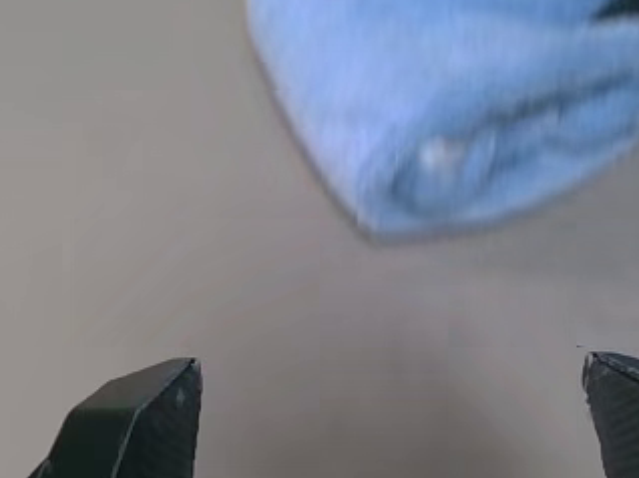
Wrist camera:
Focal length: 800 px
Q1. Depth to the surface at x=322, y=368, please. Reply in plain English.
A1. About 0.20 m from the camera.

Q2. Can you tell how far the surface at x=497, y=47 is from the camera? Reply in plain English.
A2. 0.23 m from the camera.

Q3. Estimate the distance that separates the surface at x=149, y=382 and the surface at x=497, y=47. Reply in plain English.
A3. I get 0.17 m.

Q4. does the surface at x=637, y=256 exceed 0.1 m in distance from the camera
A4. Yes.

Q5. What's the z-distance of the surface at x=149, y=382 from the camera? Reply in plain English.
A5. 0.09 m from the camera.

